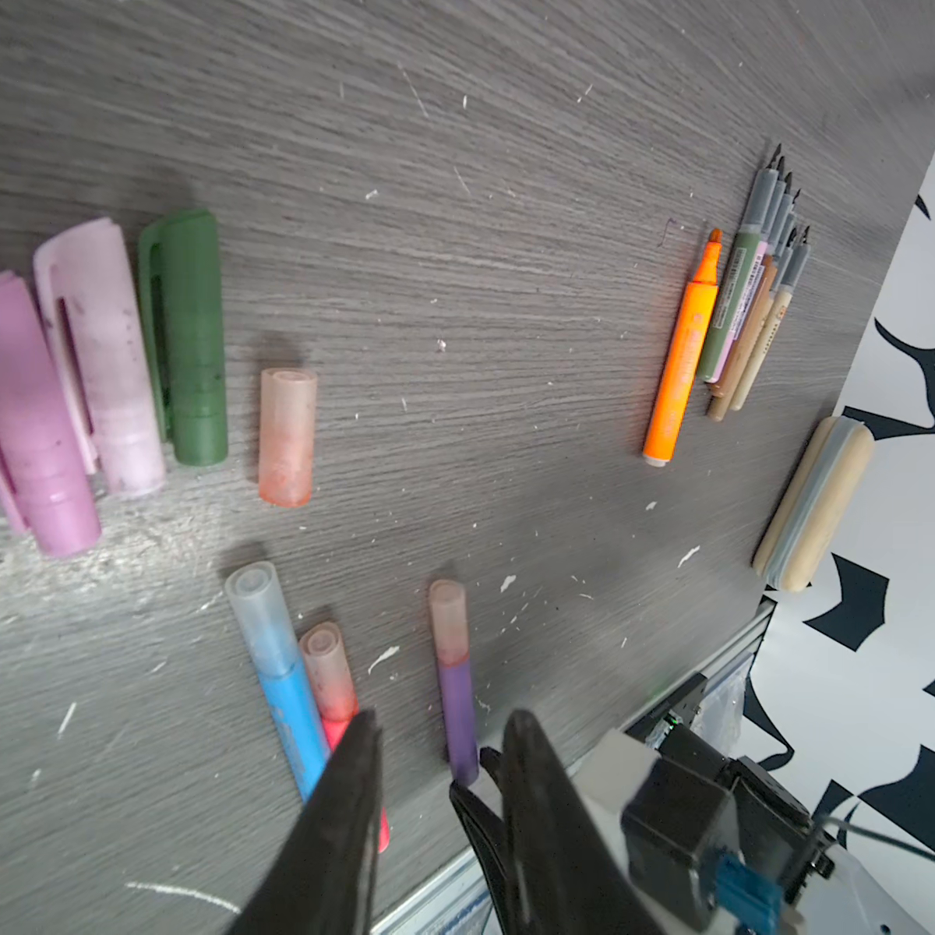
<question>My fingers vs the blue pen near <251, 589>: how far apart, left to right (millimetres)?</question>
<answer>Left by 56 millimetres</answer>
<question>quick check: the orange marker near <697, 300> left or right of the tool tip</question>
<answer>Right</answer>
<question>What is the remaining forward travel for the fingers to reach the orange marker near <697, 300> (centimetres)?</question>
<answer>Roughly 21.8 centimetres</answer>
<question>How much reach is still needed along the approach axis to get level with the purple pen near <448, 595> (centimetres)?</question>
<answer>Roughly 11.8 centimetres</answer>
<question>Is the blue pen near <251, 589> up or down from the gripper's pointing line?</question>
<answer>Down</answer>
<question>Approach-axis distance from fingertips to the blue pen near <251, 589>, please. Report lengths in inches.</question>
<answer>Roughly 2.5 inches</answer>
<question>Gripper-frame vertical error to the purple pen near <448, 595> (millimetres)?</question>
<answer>Down by 71 millimetres</answer>
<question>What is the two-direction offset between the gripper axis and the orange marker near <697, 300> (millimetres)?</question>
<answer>Right by 140 millimetres, up by 28 millimetres</answer>
